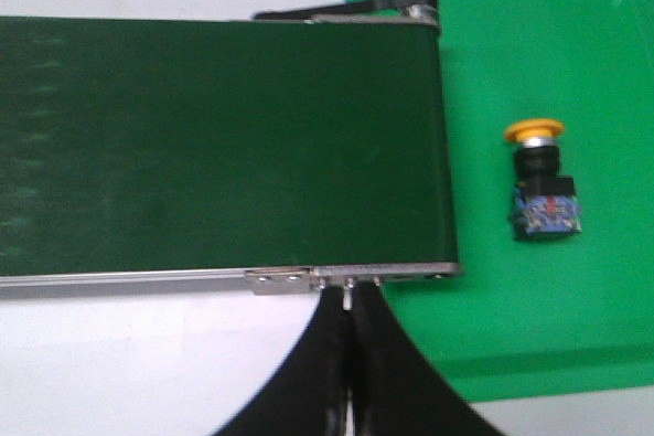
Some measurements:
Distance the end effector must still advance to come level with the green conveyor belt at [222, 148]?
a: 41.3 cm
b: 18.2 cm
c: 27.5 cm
b
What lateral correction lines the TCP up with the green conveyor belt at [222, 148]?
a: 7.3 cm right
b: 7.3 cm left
b
